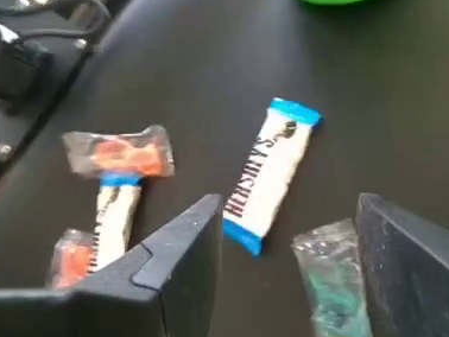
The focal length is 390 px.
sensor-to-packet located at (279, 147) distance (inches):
9.5
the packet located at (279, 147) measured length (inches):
3.7
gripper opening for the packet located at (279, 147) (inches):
1.1
